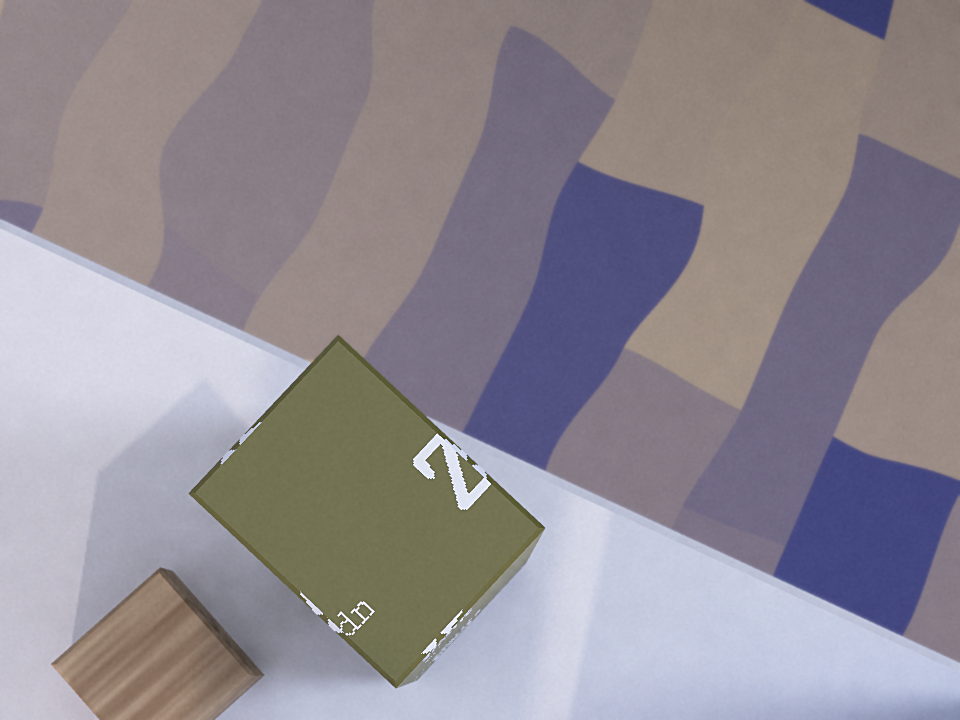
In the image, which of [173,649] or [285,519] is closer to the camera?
[285,519]

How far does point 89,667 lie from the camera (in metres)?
0.646

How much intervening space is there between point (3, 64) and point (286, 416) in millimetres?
981

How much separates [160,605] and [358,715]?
0.176ft

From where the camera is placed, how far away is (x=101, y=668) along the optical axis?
2.119 ft

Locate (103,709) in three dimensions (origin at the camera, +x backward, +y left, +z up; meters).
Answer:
(-0.645, 0.076, -0.070)

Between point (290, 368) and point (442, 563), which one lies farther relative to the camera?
point (290, 368)

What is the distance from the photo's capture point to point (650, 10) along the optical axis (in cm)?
144.8

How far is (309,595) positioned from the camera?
1.606ft

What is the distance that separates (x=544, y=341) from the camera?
1.434 metres

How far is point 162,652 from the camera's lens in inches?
25.44

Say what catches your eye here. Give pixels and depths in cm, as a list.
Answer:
- box [370,514]: 49.1 cm

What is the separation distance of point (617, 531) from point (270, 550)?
19.8 cm

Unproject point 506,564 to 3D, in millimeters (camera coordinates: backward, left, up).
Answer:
(-490, -4, -31)

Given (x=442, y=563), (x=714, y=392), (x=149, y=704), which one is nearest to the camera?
(x=442, y=563)

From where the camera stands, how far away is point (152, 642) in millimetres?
646

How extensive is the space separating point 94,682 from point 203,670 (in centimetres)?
2.2

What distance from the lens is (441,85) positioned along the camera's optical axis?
144.5cm
